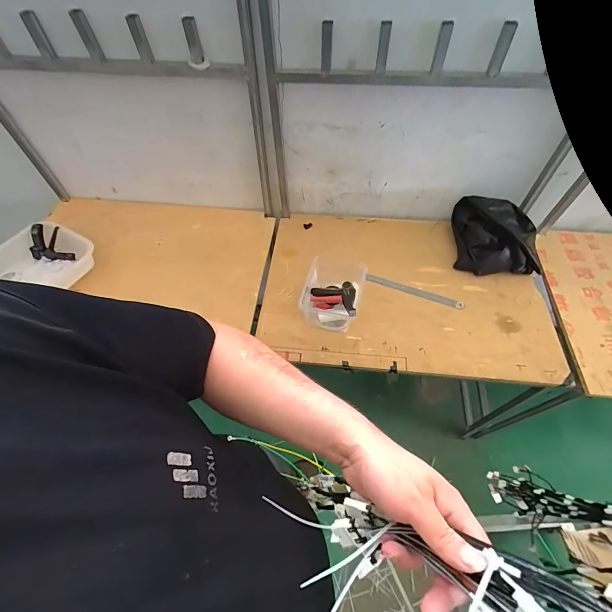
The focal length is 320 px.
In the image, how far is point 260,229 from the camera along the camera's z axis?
119.8 centimetres

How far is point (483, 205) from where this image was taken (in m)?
1.023

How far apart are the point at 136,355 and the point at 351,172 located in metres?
1.029

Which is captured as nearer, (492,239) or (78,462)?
(78,462)

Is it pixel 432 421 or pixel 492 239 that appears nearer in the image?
pixel 492 239

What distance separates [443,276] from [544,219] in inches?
16.65

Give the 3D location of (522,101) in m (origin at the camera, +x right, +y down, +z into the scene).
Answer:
(0.590, -0.558, 0.882)

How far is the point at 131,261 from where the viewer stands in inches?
45.87

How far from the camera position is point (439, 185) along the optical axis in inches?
44.17

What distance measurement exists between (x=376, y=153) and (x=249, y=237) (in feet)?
1.670

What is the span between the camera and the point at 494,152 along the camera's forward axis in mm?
1015

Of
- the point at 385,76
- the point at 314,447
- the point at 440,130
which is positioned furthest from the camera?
the point at 440,130

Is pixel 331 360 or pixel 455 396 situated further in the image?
pixel 455 396

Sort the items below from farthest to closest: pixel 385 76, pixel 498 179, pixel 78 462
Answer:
pixel 498 179 → pixel 385 76 → pixel 78 462

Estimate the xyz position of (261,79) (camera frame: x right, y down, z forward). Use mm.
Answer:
(-133, -676, 964)

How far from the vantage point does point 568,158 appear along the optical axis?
964 millimetres

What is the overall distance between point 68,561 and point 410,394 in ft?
5.068

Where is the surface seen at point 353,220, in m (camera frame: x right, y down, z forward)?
(0.178, -0.321, 1.215)

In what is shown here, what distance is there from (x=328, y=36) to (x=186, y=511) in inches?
41.23

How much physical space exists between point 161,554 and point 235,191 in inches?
50.36

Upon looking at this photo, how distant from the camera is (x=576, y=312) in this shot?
0.984 metres

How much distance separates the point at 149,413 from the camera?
0.775 ft

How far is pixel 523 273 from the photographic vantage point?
1052 millimetres
